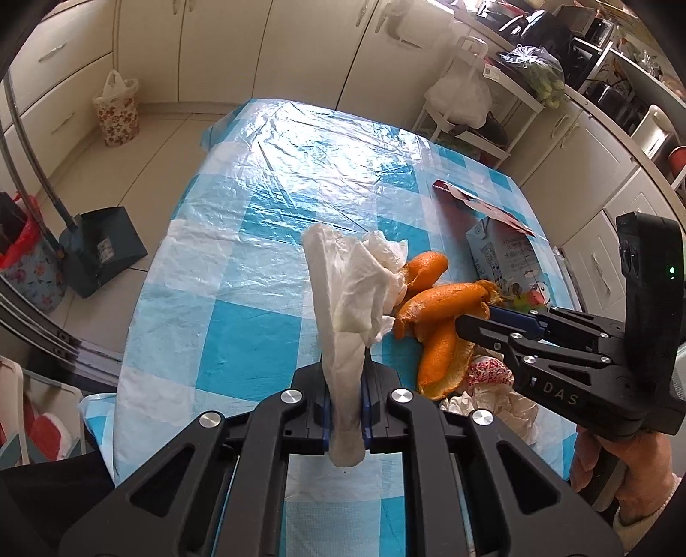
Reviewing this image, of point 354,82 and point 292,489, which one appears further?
point 354,82

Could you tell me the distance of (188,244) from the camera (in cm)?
16.1

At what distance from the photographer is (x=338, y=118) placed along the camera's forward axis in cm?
31.5

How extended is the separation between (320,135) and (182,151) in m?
0.822

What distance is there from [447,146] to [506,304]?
876 millimetres

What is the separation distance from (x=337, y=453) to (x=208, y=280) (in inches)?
4.96

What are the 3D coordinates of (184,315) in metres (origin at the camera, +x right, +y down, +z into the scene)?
(-0.094, 0.022, 0.137)

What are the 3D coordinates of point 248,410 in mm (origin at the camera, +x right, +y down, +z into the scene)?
(-50, 71, 124)

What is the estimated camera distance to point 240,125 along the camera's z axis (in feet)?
0.819

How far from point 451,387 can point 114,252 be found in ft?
2.575

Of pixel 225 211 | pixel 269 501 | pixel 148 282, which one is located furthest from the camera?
pixel 225 211

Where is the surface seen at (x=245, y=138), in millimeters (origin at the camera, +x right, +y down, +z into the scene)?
(-101, -148, 239)

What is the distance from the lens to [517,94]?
0.581m

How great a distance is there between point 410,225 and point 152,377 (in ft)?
0.792

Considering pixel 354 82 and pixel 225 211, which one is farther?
pixel 354 82

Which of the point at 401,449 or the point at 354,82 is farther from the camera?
the point at 354,82

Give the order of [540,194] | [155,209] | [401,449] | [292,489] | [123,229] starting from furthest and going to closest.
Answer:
[540,194]
[155,209]
[123,229]
[292,489]
[401,449]

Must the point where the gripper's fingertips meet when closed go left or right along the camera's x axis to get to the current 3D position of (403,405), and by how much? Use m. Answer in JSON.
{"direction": "right", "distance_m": 0.019}

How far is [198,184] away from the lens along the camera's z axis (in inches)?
7.49

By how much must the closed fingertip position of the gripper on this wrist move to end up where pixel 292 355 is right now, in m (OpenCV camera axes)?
(-0.028, 0.010, 0.018)

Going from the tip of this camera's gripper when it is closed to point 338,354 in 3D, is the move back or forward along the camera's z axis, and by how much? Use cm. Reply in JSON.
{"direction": "back", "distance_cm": 5.1}

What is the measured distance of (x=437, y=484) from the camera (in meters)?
0.043

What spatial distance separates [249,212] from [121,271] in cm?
60.4

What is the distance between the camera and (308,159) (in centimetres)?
24.9

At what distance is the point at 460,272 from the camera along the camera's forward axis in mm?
233

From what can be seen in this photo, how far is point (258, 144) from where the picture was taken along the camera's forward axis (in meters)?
0.239

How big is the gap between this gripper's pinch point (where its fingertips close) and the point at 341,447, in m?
0.054
